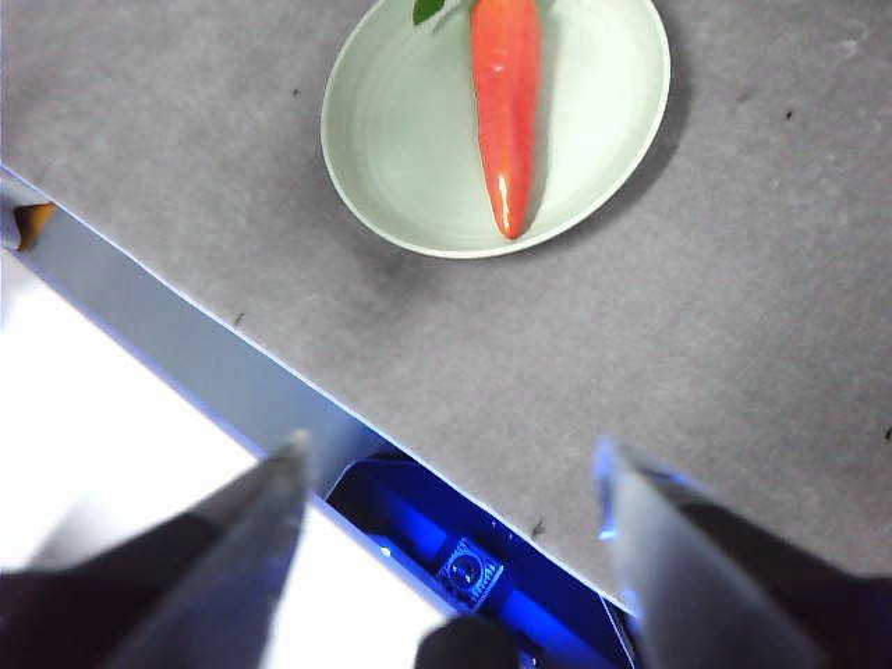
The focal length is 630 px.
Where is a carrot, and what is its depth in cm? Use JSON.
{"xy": [503, 24], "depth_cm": 34.9}
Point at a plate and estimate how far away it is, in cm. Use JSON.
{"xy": [400, 152], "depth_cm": 38.8}
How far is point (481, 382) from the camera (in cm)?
33.6
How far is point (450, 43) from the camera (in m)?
0.398
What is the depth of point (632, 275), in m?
0.328
